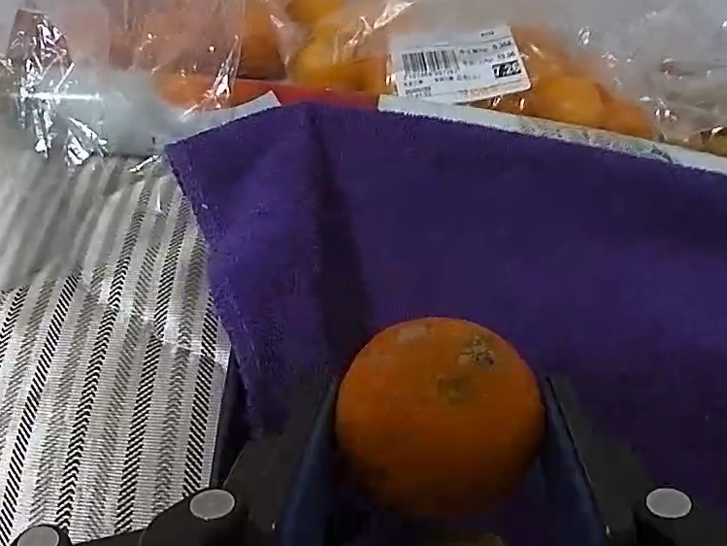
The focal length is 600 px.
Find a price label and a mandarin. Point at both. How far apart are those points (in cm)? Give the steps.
Price label: at (458, 70), depth ≈ 25.0 cm
Mandarin: at (440, 415), depth ≈ 9.9 cm
Gap in the image plane ≈ 10.2 cm
Depth gap = 25.0 − 9.9 = 15.1 cm
Distance = √(gap in the image plane² + depth gap²) = √(10.2² + 15.1²) = 18.2 cm
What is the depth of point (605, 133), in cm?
23.2
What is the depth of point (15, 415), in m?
0.12
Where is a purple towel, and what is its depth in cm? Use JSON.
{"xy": [643, 264], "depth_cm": 21.4}
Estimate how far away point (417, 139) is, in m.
0.19
